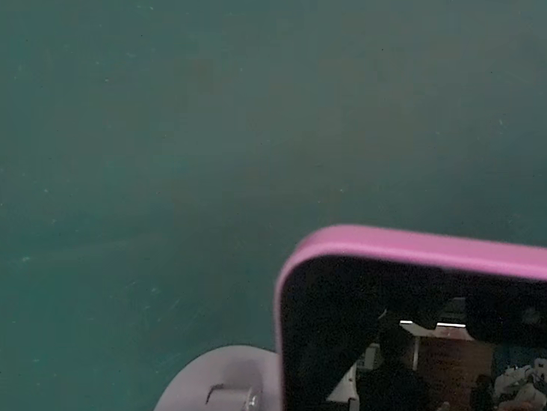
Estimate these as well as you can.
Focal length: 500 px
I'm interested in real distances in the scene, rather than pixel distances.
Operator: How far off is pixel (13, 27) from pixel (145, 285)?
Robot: Around 0.160m
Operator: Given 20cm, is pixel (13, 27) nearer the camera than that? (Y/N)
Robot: N
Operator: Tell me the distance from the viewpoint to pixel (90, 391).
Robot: Around 0.269m
